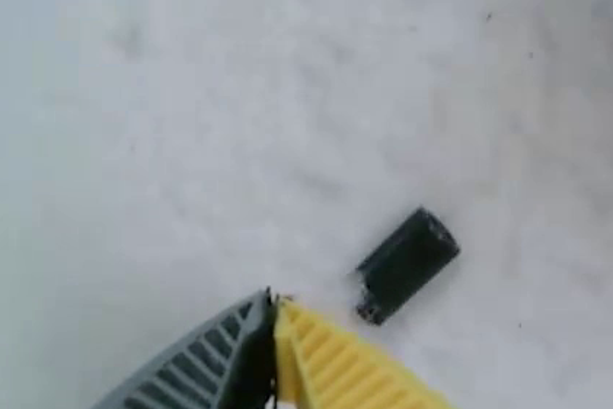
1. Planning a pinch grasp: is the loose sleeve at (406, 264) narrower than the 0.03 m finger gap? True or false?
true
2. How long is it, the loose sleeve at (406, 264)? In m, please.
0.035
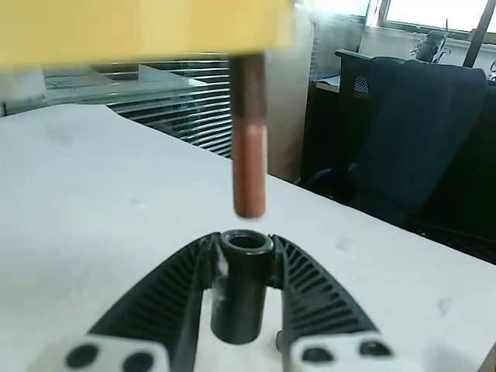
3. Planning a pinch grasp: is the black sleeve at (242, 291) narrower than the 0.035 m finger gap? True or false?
true
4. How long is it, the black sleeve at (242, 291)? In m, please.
0.042
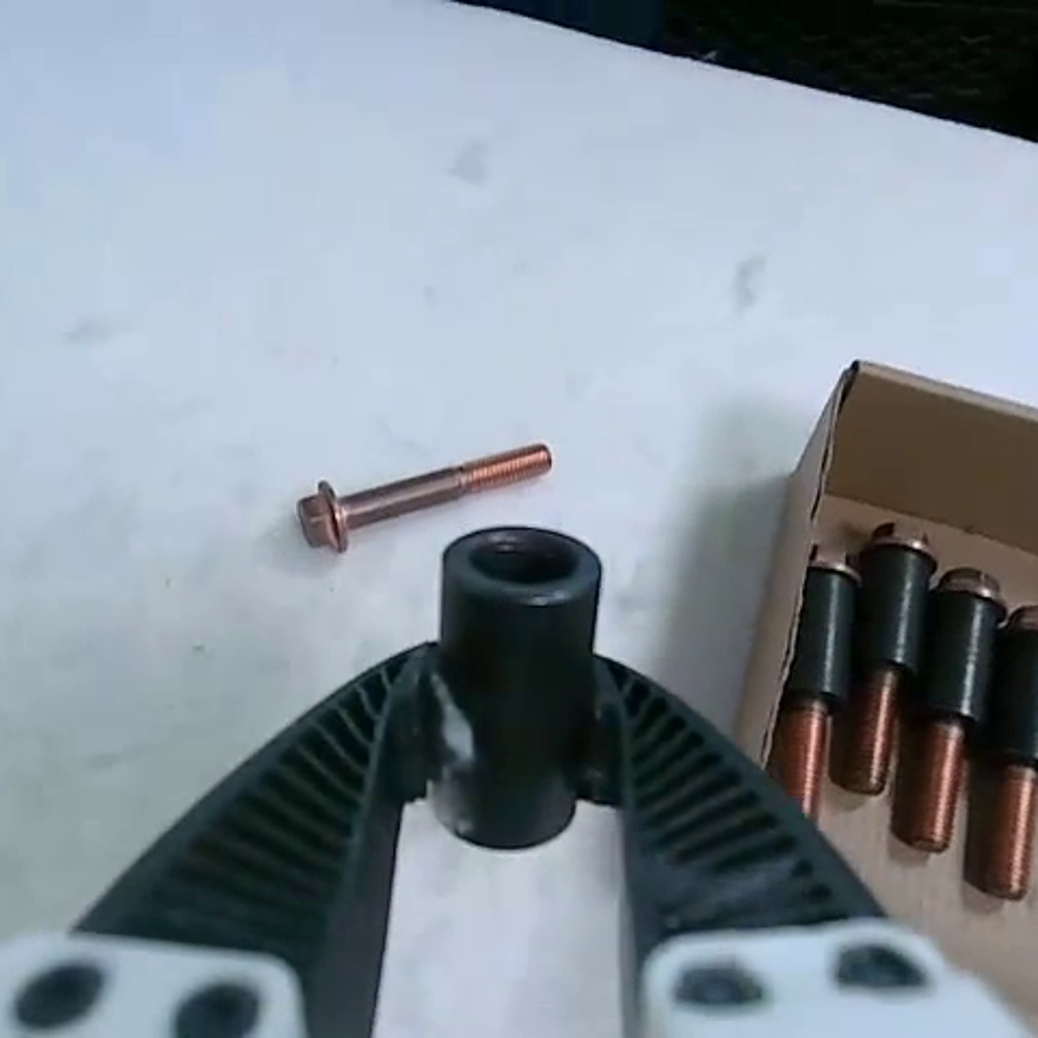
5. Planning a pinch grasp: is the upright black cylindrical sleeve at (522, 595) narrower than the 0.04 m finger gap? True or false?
true
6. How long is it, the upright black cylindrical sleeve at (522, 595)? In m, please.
0.043
